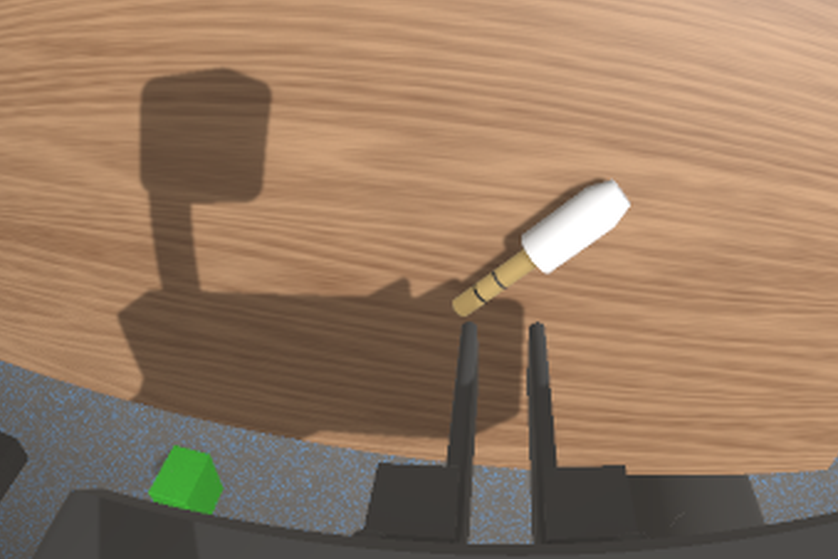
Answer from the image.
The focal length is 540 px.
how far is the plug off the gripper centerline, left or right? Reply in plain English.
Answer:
Just about 13 millimeters to the right.
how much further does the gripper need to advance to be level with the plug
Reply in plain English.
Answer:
It's 27 millimeters.
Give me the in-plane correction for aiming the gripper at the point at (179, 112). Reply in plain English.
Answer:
97 millimeters to the left and 52 millimeters up, roughly.
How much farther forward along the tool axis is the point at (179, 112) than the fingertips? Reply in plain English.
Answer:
40 millimeters more.
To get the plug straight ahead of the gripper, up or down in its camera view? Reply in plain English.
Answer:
Move the hand up.
